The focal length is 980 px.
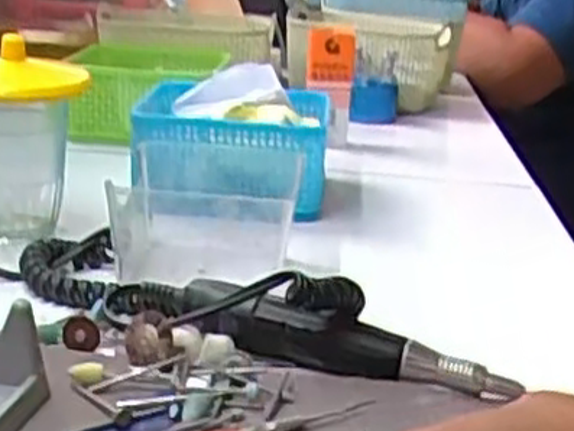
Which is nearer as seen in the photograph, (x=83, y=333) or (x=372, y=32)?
(x=83, y=333)

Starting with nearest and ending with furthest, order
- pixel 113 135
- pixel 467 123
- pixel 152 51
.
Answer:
pixel 113 135 → pixel 152 51 → pixel 467 123

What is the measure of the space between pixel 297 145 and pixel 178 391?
26.6cm

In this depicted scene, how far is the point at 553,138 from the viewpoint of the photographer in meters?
1.270

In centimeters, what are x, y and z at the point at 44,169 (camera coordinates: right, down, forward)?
(-13.8, -2.6, 55.3)

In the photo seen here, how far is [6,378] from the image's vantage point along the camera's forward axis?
388 mm

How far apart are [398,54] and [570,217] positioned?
0.525 meters

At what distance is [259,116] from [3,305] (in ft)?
0.746

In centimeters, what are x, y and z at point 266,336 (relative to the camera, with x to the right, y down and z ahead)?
(-0.9, 5.4, 43.3)

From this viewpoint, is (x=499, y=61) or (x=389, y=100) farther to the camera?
(x=499, y=61)

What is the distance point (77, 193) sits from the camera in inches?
31.18

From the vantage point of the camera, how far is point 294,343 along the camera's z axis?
0.433 m

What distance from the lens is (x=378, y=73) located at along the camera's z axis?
924 mm

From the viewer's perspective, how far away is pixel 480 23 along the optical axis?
1189 millimetres

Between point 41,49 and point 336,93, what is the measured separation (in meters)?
0.383

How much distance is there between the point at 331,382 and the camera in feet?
1.383

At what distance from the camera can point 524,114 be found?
1.218m

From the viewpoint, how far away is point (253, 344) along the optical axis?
0.434 meters

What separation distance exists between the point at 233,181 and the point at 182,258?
0.235 ft

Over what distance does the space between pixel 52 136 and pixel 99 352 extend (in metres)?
0.160

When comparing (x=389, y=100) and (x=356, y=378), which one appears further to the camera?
(x=389, y=100)

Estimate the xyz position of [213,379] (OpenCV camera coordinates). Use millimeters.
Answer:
(-31, 68, 403)

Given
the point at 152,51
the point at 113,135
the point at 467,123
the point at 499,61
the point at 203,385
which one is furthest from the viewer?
the point at 499,61
